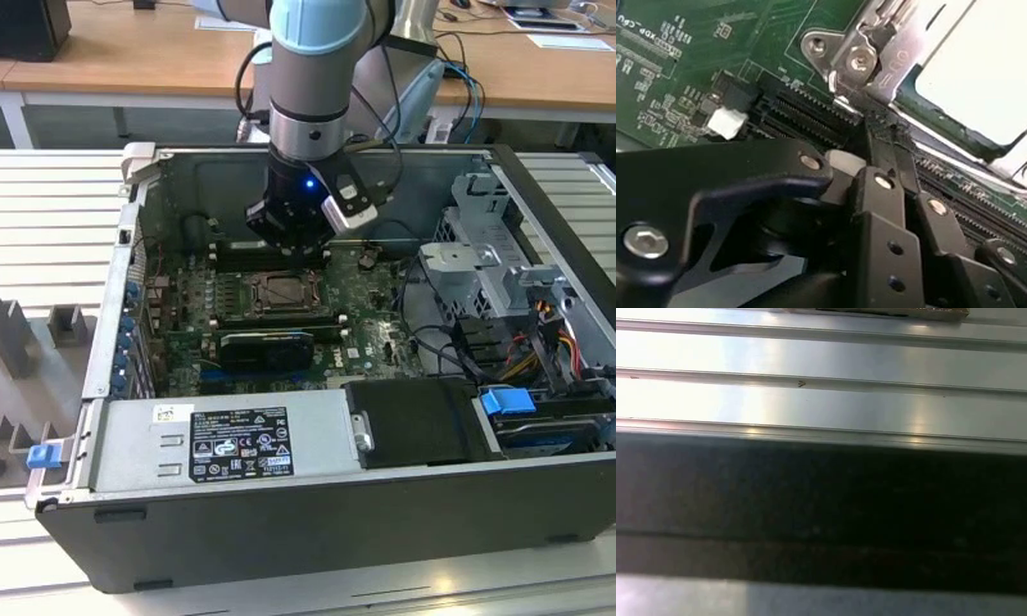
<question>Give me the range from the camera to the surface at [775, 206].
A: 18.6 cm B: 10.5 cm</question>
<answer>B</answer>
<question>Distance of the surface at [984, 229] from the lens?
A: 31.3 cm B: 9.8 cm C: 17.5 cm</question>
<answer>C</answer>
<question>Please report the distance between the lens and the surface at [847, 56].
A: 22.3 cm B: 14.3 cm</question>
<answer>B</answer>
